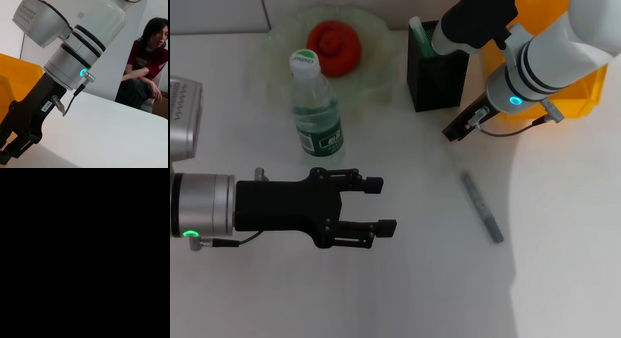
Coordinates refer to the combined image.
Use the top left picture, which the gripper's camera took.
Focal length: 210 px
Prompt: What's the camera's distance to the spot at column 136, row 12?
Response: Roughly 73.6 cm.

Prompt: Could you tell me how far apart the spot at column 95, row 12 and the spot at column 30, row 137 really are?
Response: Approximately 20.0 cm.

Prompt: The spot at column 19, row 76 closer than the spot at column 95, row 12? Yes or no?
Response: No.

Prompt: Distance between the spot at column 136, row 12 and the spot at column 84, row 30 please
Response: roughly 49.7 cm

